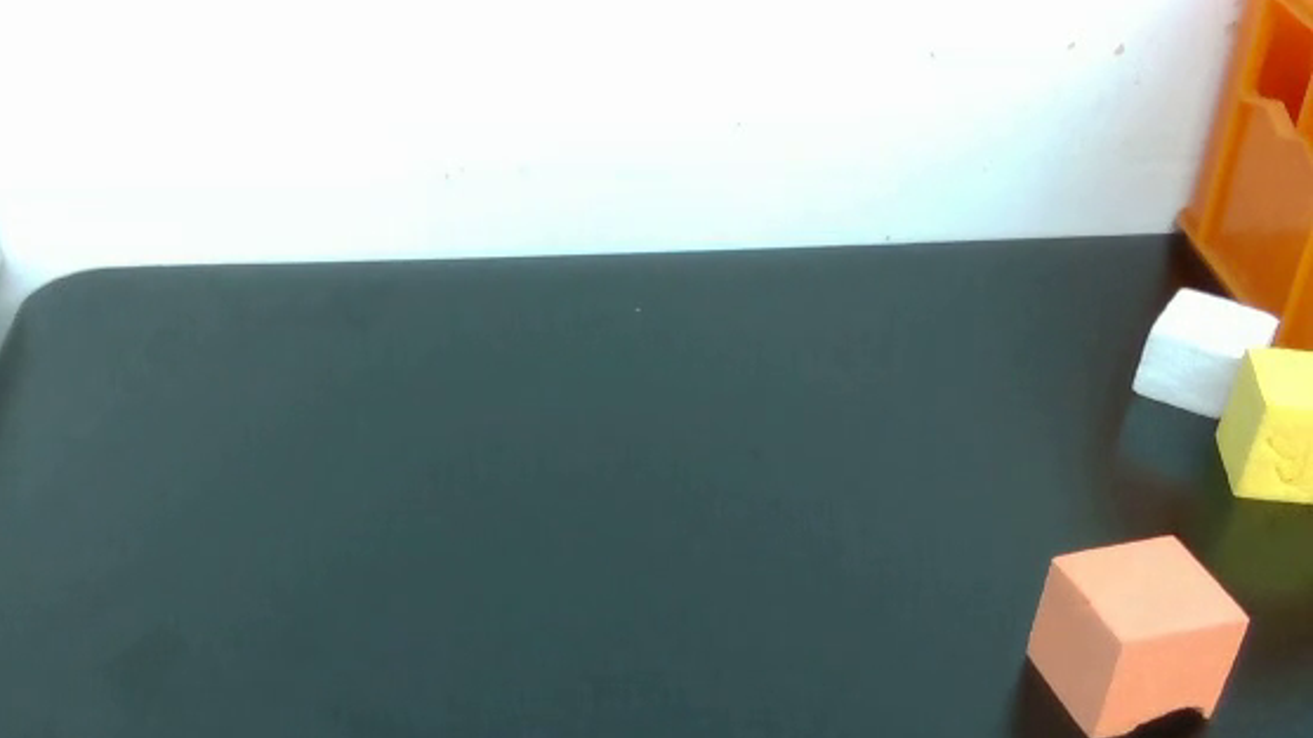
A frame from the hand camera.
To pick up the orange cube, how wide is it across in centimetres? Spell it out. six centimetres
What's the distance to the orange cube from the camera position in centimetres? Spell it out. thirty-eight centimetres
